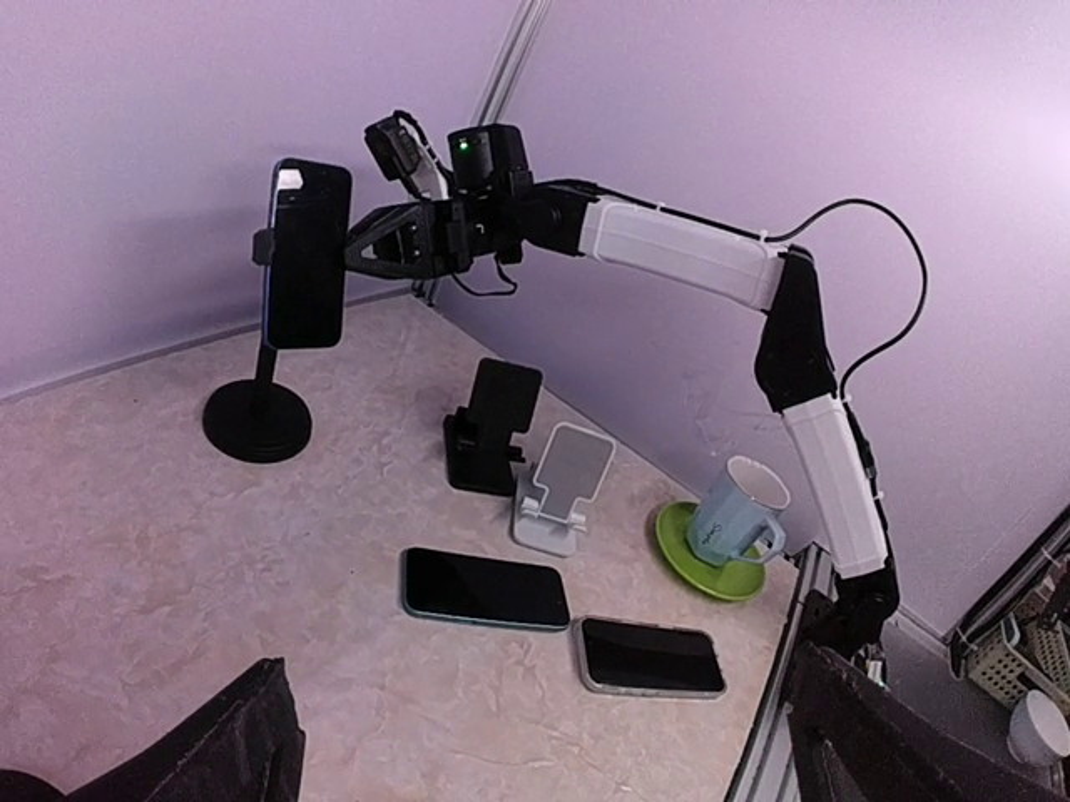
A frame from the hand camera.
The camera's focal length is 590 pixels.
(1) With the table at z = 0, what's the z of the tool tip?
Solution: around 31.0 centimetres
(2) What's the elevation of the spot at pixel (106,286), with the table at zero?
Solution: around 8.2 centimetres
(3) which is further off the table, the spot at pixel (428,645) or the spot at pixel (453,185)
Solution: the spot at pixel (453,185)
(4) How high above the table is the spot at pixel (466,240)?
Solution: around 23.8 centimetres
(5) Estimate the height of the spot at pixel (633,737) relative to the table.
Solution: around 0.0 centimetres
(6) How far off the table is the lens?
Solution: around 39.6 centimetres
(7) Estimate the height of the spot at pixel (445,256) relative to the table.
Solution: around 22.1 centimetres
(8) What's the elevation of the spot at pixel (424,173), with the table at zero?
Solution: around 27.6 centimetres
